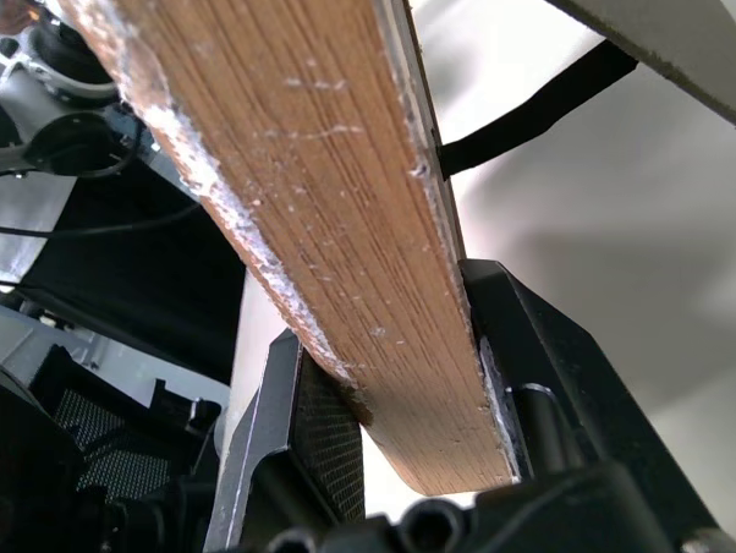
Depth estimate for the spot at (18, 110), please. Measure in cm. 33.1 cm.
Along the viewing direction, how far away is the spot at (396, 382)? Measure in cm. 7.4 cm.
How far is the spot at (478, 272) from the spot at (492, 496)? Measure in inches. 1.4 in.
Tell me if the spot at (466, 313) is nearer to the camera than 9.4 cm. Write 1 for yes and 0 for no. 1
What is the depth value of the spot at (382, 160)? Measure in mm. 56 mm.
